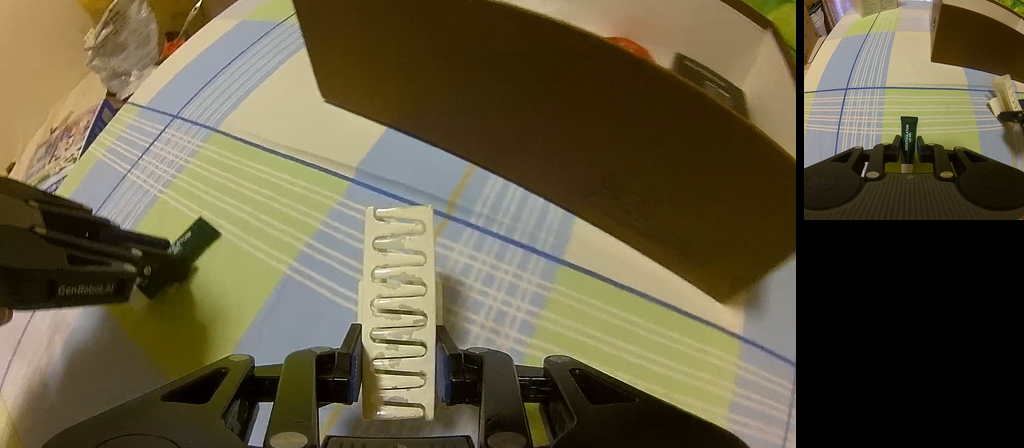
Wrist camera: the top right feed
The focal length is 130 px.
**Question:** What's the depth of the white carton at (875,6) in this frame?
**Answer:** About 28.8 centimeters

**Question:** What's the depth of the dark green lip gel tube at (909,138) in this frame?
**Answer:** About 14.8 centimeters

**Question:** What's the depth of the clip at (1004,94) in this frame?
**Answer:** About 15.3 centimeters

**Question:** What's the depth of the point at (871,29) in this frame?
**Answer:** About 26.9 centimeters

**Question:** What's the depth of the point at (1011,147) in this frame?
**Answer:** About 16.9 centimeters

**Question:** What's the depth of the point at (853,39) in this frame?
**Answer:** About 25.2 centimeters

